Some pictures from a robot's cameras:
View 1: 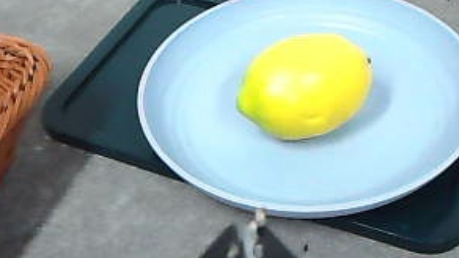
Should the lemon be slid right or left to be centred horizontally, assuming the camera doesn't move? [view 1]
left
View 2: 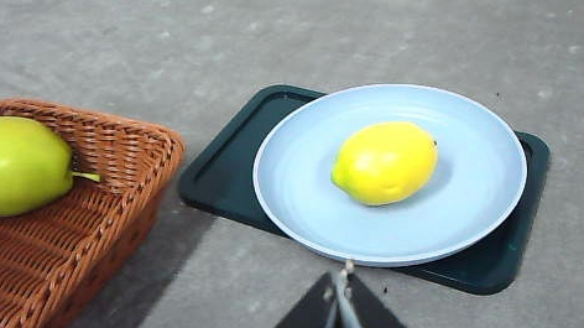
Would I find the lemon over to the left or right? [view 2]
right
